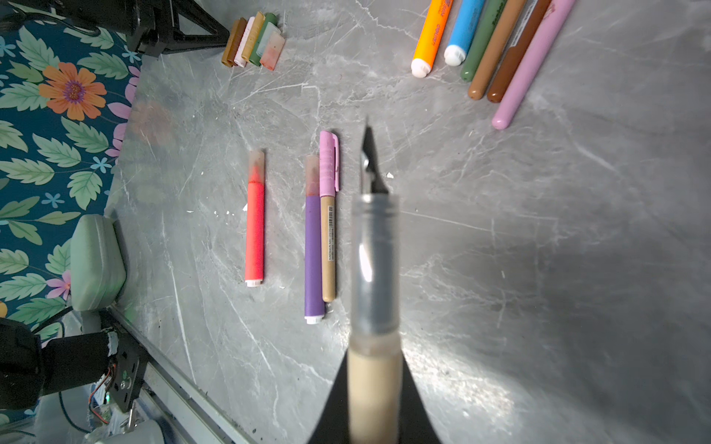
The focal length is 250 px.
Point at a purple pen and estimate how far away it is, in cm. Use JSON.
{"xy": [314, 307], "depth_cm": 19.7}
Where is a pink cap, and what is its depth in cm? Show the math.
Location: (329, 165)
Opposite edges: (329, 131), (329, 195)
Size in pixels = 195 − 131 = 64 px
Physical size ≈ 5.4 cm
Depth = focal length × physical size ÷ size in pixels = 250 × 5.4 ÷ 64 = 21.1 cm
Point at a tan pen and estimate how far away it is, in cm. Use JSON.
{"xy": [494, 47], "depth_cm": 16.0}
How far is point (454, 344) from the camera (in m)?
0.154
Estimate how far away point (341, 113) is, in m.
0.231
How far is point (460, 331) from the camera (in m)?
0.154
